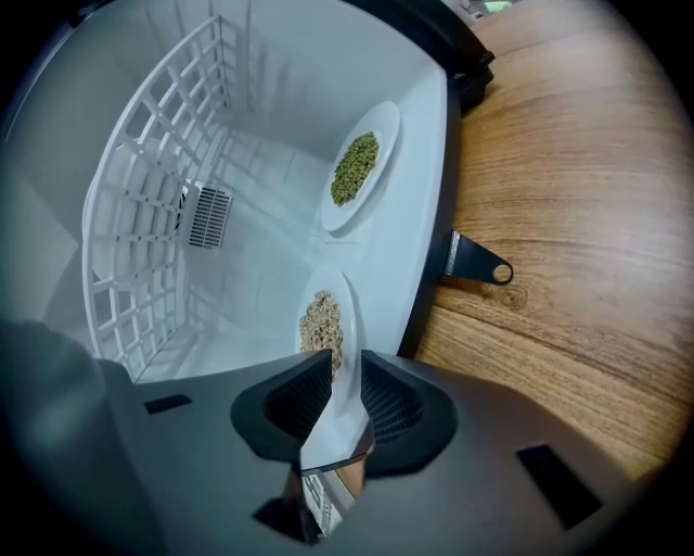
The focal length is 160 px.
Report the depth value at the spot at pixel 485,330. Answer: Close to 3.5 in.
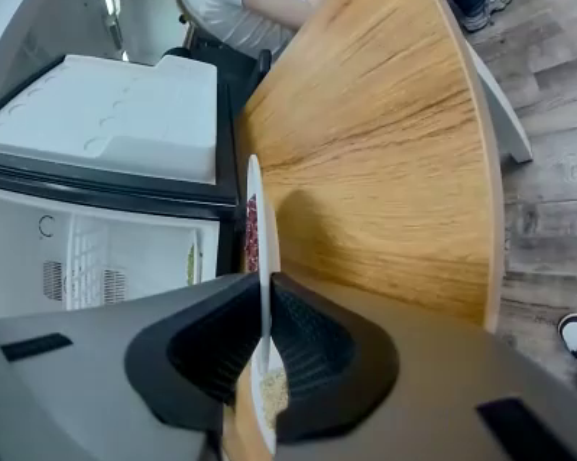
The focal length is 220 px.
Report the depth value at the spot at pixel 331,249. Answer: Close to 6.6 in.
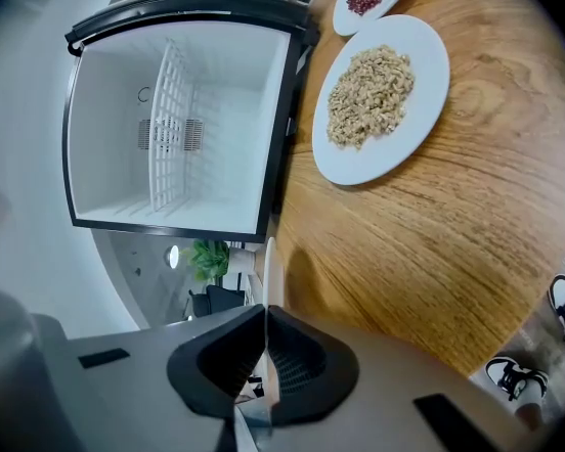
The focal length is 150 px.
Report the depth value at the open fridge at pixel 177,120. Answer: Close to 11.7 in.
